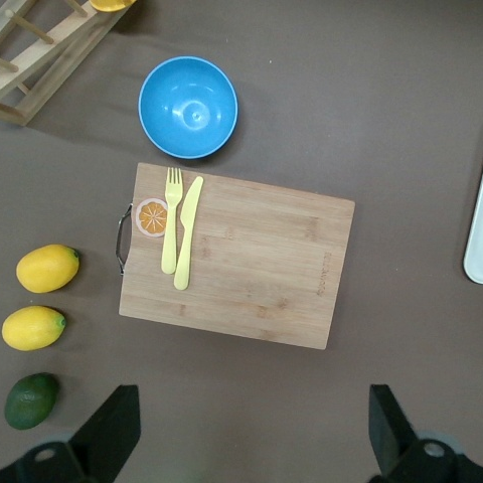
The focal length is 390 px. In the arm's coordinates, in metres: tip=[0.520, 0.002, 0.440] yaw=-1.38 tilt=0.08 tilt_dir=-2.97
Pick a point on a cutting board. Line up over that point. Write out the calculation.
Cutting board: at (269, 249)
Where the gripper would land: (273, 240)
Error right in the image: about -0.007 m
Error up in the image: about -0.014 m
Image right, in the arm's axes = (cos(yaw), sin(yaw)) = (cos(-1.38), sin(-1.38)) = (0.190, -0.982)
Image up, in the arm's axes = (-sin(yaw), cos(yaw)) = (0.982, 0.190)
Move = error right * image right + error up * image up = -0.007 * (0.190, -0.982) + (-0.014) * (0.982, 0.190) = (-0.015, 0.004) m
Target = tip + move = (0.520, 0.002) + (-0.015, 0.004) = (0.505, 0.006) m
Distance to move = sqrt((-0.015)^2 + 0.004^2) = 0.016 m
Lined up before moving (within 0.02 m)? 0.016 < 0.02, so yes
